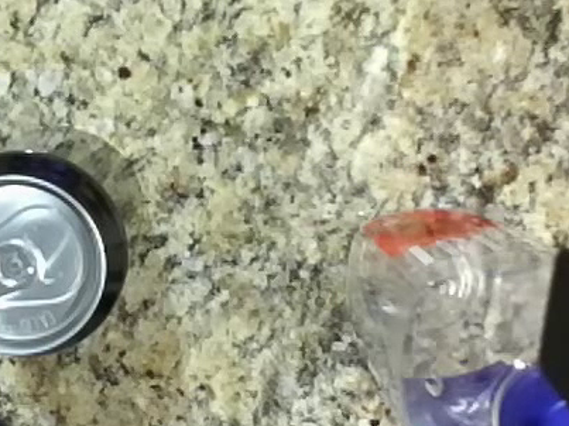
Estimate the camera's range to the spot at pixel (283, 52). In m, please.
approximately 0.415 m
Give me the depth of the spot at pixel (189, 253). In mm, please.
approximately 424 mm
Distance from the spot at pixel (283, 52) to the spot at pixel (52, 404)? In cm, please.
approximately 17.4 cm
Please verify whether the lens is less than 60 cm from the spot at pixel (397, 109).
yes
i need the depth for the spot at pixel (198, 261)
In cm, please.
approximately 42.5 cm
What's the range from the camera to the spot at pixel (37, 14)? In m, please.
approximately 0.404 m
